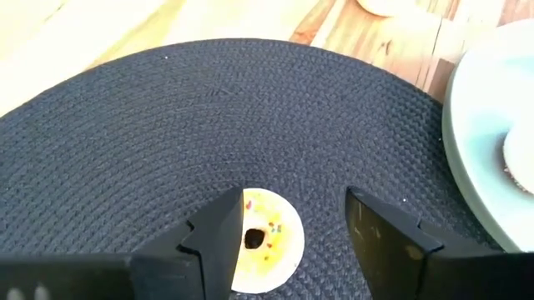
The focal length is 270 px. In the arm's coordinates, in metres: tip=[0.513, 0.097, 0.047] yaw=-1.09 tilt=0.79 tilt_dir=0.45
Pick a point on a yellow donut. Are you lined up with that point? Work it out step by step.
Yellow donut: pixel (263, 238)
Spot straight below the gripper: (291, 211)
Error right in the image ≈ -0.014 m
Error up in the image ≈ -0.013 m
Image right, in the arm's axes = (cos(yaw), sin(yaw)) = (cos(-1.09), sin(-1.09)) = (0.462, -0.887)
Image up, in the arm's axes = (-sin(yaw), cos(yaw)) = (0.887, 0.462)
Move = error right × image right + error up × image up = -0.014 × (0.462, -0.887) + (-0.013) × (0.887, 0.462) = (-0.018, 0.006) m
Target = tip + move = (0.513, 0.097) + (-0.018, 0.006) = (0.495, 0.103) m
Length of the move = √((-0.018)² + 0.006²) = 0.019 m
Lined up (within 0.02 m)? 0.019 < 0.02, so yes
